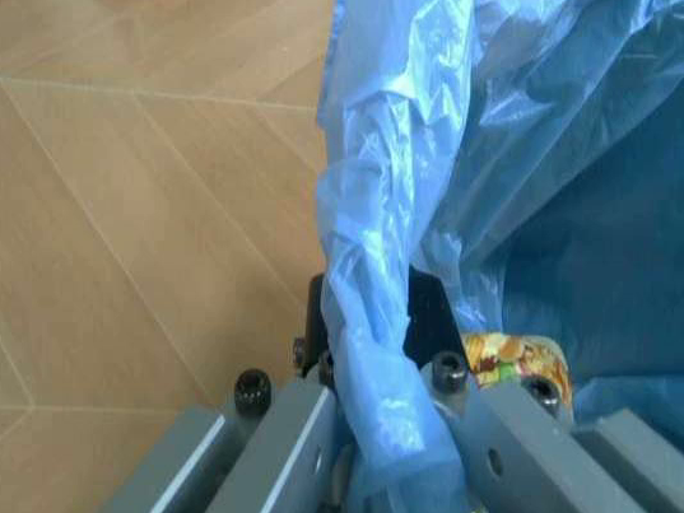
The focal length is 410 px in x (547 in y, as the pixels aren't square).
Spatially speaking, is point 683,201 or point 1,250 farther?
point 1,250

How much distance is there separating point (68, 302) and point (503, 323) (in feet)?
1.641

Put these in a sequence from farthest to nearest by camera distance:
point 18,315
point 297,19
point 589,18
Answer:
point 297,19 > point 18,315 > point 589,18

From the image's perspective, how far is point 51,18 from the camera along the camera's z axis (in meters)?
0.716

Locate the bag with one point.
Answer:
(382,377)

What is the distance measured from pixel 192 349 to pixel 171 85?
36.7 centimetres

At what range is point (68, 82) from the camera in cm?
65.5

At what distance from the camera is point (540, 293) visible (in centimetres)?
24.9

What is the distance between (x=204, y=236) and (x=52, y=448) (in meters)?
0.252

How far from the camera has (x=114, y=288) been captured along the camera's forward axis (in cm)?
51.4

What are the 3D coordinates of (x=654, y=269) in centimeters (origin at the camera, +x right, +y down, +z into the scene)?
(15.3, 0.5, 20.6)

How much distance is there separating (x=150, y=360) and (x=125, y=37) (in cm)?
47.7

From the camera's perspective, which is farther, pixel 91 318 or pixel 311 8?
pixel 311 8

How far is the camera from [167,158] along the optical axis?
2.018ft

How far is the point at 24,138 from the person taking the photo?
59.7cm

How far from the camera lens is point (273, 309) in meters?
0.532

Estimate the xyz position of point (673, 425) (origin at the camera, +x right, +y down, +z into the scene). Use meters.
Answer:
(0.156, 0.060, 0.196)

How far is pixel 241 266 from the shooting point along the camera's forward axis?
0.553 meters
